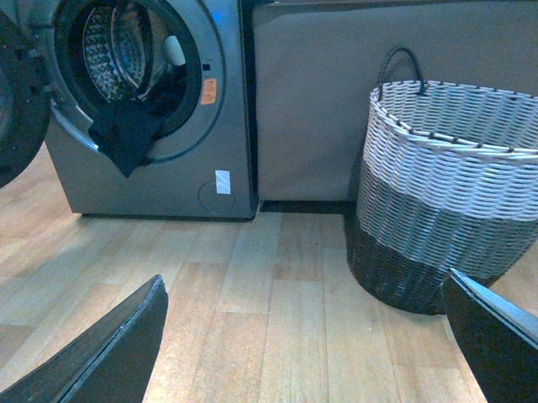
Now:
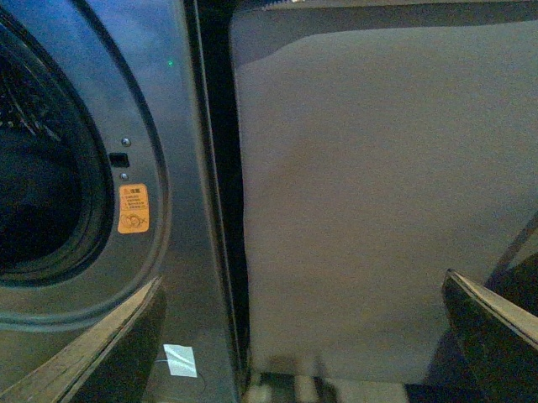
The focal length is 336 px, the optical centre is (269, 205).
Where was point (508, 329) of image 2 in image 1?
on the gripper
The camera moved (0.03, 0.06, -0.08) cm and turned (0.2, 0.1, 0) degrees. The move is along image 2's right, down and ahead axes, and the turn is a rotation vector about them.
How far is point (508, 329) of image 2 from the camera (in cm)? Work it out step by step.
Same point in image 1: it moves with the camera, so can't triangulate
Depth by eye ≈ 7.4 cm
